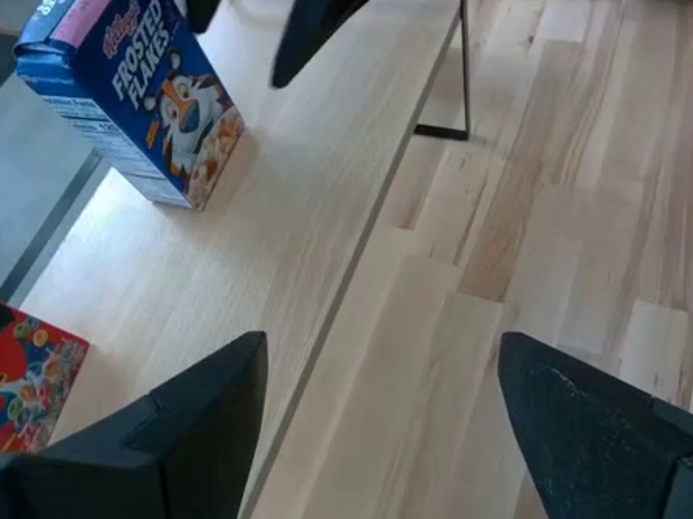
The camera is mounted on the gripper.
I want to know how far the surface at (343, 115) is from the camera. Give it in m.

~0.323 m.

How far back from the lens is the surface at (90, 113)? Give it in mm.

~240 mm.

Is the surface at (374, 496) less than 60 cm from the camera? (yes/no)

Yes.

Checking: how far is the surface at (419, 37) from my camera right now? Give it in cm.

~33.9 cm.

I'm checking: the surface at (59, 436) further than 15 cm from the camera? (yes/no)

Yes.

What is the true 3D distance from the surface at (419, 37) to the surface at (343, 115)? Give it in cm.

~7.8 cm.

